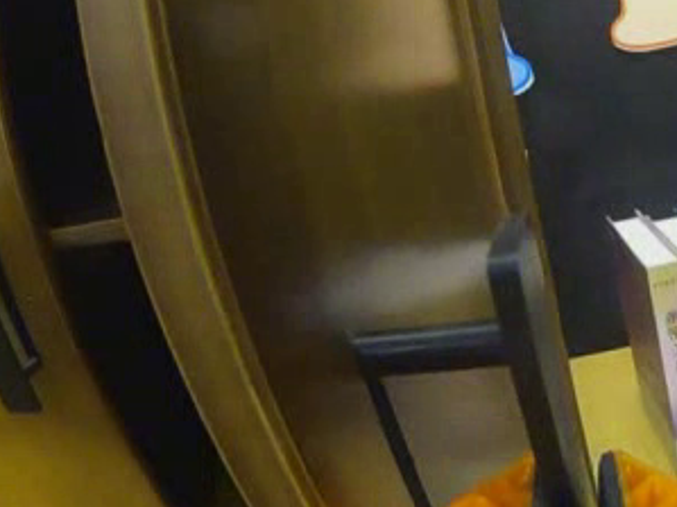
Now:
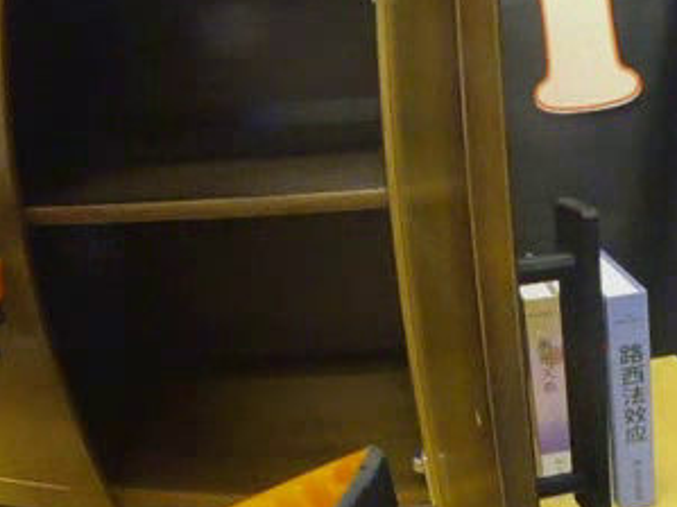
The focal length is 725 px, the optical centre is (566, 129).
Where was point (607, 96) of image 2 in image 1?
out of view
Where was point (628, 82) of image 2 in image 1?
out of view
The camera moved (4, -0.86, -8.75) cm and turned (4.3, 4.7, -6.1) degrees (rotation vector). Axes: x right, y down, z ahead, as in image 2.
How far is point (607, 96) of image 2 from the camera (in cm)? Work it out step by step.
Same point in image 1: out of view, so can't triangulate
Depth by eye ≈ 116.4 cm
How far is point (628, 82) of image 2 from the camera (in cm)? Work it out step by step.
Same point in image 1: out of view, so can't triangulate
Depth by eye ≈ 116.7 cm
